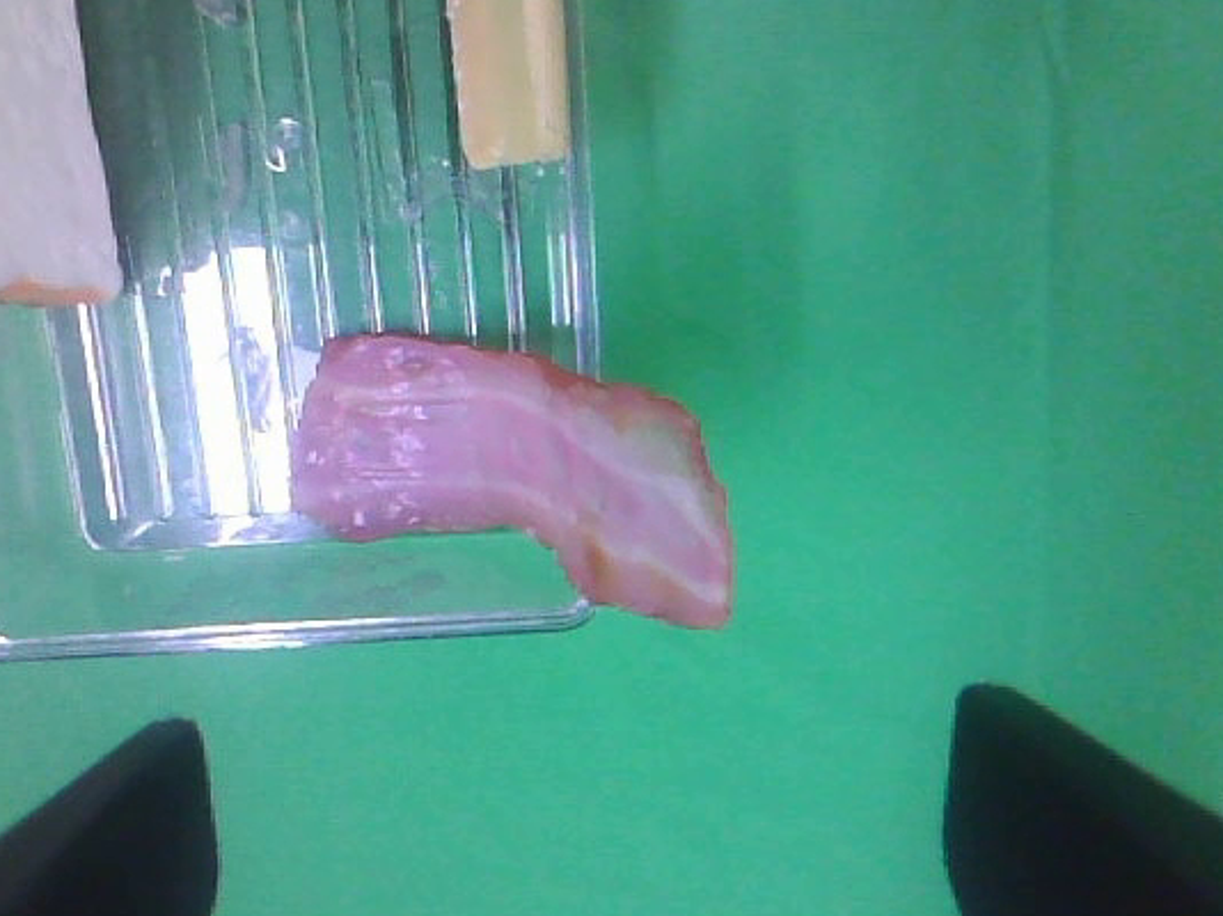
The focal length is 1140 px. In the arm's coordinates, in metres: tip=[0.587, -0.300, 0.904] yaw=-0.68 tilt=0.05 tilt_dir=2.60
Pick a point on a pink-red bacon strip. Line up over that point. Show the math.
Pink-red bacon strip: pixel (429, 436)
Spot straight below the gripper: (573, 459)
Offset right in the image ≈ -0.033 m
Offset up in the image ≈ -0.010 m, after correcting for the viewing angle (in raw pixels, the point is above the landing spot)
Image right, in the arm's axes = (cos(yaw), sin(yaw)) = (cos(-0.68), sin(-0.68)) = (0.778, -0.629)
Image up, in the arm's axes = (-sin(yaw), cos(yaw)) = (0.629, 0.778)
Move = offset right × image right + offset up × image up = -0.033 × (0.778, -0.629) + (-0.010) × (0.629, 0.778) = (-0.032, 0.013) m
New position = tip + move = (0.587, -0.300) + (-0.032, 0.013) = (0.555, -0.287) m
Distance to move = √((-0.032)² + 0.013²) = 0.035 m
Lined up before the move (within 0.02 m)? 0.035 ≥ 0.02, so no
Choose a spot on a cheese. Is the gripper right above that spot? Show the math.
Cheese: pixel (509, 53)
Spot straight below the gripper: (573, 459)
Offset right in the image ≈ -0.015 m
Offset up in the image ≈ 0.070 m
Image right, in the arm's axes = (cos(yaw), sin(yaw)) = (cos(-0.68), sin(-0.68)) = (0.778, -0.629)
Image up, in the arm's axes = (-sin(yaw), cos(yaw)) = (0.629, 0.778)
Move = offset right × image right + offset up × image up = -0.015 × (0.778, -0.629) + 0.070 × (0.629, 0.778) = (0.032, 0.064) m
New position = tip + move = (0.587, -0.300) + (0.032, 0.064) = (0.619, -0.236) m
Distance to move = √(0.032² + 0.064²) = 0.072 m
Lined up (within 0.02 m)? 0.072 ≥ 0.02, so no
